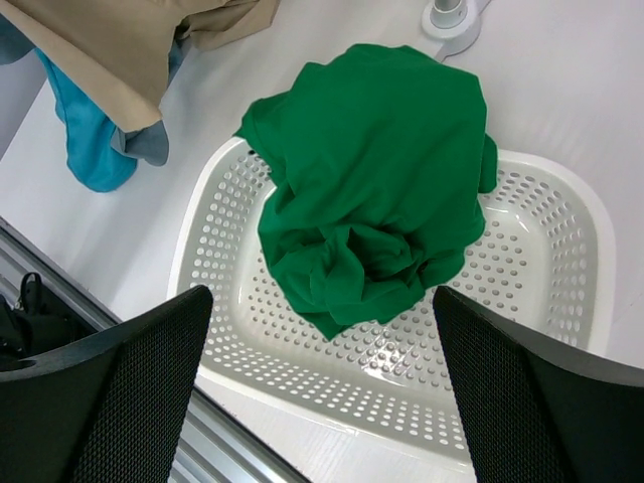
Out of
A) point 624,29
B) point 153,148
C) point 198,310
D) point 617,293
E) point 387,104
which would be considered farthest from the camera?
point 153,148

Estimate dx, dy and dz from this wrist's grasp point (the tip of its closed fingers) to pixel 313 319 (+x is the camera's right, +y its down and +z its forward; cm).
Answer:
(-1.2, 5.8, 24.3)

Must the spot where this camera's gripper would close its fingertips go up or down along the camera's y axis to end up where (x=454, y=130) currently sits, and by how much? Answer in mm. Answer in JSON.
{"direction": "up", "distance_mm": 102}

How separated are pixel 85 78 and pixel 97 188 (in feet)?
0.676

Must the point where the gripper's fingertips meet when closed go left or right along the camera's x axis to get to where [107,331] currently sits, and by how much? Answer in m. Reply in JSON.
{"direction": "left", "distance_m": 0.054}

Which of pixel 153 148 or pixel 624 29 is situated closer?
pixel 624 29

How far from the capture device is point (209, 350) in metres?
0.373

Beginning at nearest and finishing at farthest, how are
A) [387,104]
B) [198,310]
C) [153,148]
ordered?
[198,310]
[387,104]
[153,148]

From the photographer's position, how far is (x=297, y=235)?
14.46 inches

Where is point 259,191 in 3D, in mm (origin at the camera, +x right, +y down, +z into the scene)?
(-74, -59, 436)

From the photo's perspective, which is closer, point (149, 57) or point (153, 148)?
point (149, 57)

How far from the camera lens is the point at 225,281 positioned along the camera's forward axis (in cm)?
43.0

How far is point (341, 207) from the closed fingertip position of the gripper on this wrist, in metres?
0.192

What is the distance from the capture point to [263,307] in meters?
0.430

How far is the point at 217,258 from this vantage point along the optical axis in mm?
418

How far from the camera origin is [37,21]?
30.5 centimetres

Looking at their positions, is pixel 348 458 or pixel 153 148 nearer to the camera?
pixel 348 458

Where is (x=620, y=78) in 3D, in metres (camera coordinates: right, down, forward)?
(0.276, -0.156, 0.365)

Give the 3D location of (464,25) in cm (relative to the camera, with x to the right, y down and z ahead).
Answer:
(13.8, -22.0, 39.0)

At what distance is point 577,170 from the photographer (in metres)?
0.362

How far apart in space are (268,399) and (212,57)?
1.423 feet

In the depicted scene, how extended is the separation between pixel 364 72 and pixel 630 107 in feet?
0.833

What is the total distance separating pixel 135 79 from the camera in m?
0.375

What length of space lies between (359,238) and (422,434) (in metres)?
0.162

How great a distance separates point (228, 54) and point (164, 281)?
302 millimetres

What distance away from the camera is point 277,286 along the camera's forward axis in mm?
428

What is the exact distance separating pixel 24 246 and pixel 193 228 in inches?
14.56
